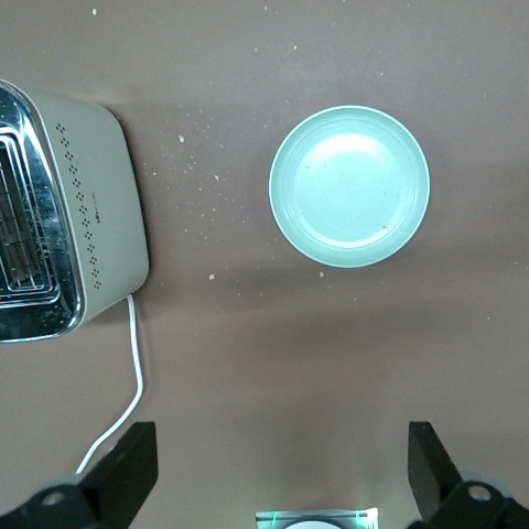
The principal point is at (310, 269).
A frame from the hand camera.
the fingertips are the origin. camera axes are x right, y down, z forward. where is the toaster, in cm?
=> (-23.1, -15.9, 21.9)
